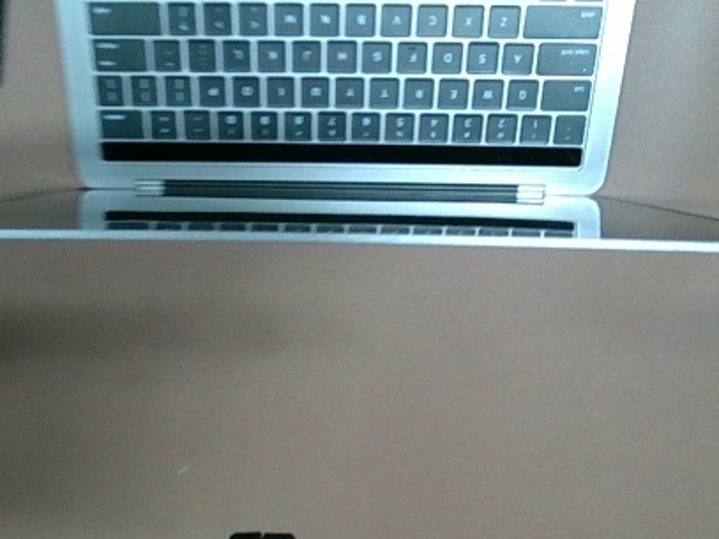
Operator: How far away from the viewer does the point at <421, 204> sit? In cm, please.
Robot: Maybe 39.8 cm.
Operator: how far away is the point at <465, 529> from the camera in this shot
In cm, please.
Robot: The camera is 49.2 cm from the point at <465, 529>.
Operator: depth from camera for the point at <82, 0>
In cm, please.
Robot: That's 36.0 cm.
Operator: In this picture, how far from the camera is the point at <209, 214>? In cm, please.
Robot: Approximately 37.1 cm.
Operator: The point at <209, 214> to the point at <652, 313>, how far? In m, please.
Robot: 0.279 m or so.
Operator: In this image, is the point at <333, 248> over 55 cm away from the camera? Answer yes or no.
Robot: No
